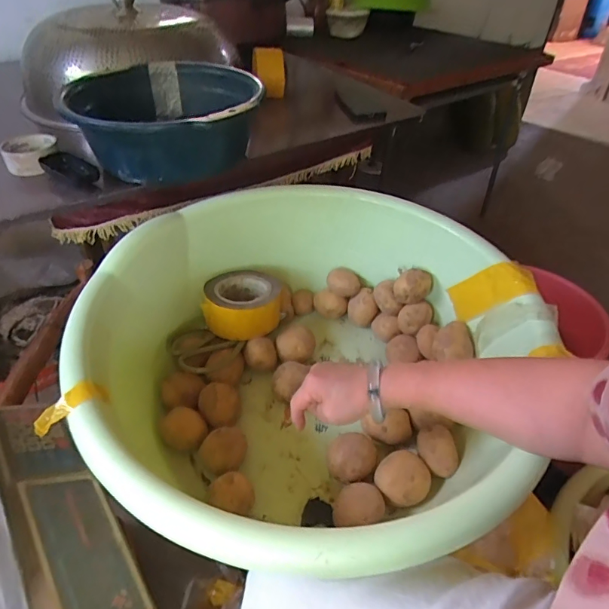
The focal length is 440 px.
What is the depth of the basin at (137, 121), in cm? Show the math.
Opposite edges: (55, 99), (262, 99)
Actual span: about 35.3 cm
Span in pixels = 262 - 55 = 207 px
Distance = focal length * actual span / span in pixels = 440 * 35.3 / 207 = 75.0 cm
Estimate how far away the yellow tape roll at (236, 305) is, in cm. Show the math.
Opposite edges: (200, 305), (281, 305)
Actual span: about 13.3 cm
Span in pixels = 281 - 200 = 81 px
Distance = focal length * actual span / span in pixels = 440 * 13.3 / 81 = 72.2 cm
